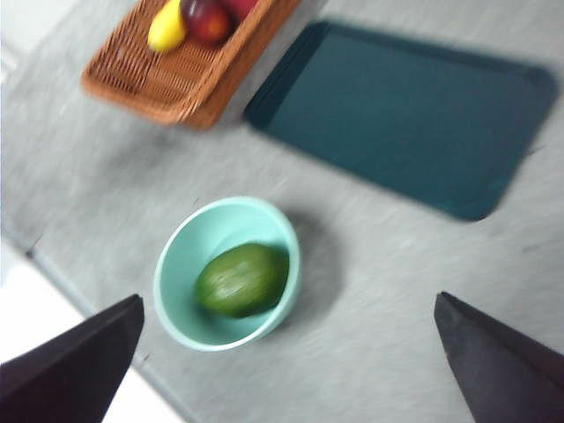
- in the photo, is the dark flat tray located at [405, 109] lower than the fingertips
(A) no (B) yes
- (A) no
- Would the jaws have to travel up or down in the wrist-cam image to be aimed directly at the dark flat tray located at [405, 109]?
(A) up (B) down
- (A) up
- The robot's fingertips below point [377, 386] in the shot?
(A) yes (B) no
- (B) no
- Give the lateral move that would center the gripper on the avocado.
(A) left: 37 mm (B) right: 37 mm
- (A) left: 37 mm
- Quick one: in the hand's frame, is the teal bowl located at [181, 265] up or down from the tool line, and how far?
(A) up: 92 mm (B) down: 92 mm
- (B) down: 92 mm
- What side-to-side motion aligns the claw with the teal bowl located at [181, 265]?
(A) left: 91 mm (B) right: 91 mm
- (A) left: 91 mm
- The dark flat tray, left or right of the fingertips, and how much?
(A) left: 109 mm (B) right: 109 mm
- (B) right: 109 mm
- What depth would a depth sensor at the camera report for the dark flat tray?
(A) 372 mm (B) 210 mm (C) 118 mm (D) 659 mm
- (A) 372 mm
